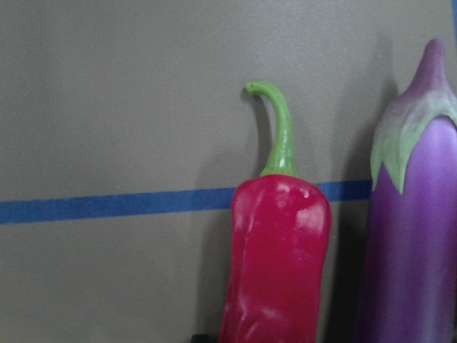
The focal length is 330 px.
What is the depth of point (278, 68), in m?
0.165
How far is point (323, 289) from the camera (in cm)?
16.5
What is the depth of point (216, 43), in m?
0.161
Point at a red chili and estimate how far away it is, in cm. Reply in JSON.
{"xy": [281, 217], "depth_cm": 12.8}
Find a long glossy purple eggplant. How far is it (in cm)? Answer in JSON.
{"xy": [407, 298], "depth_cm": 13.4}
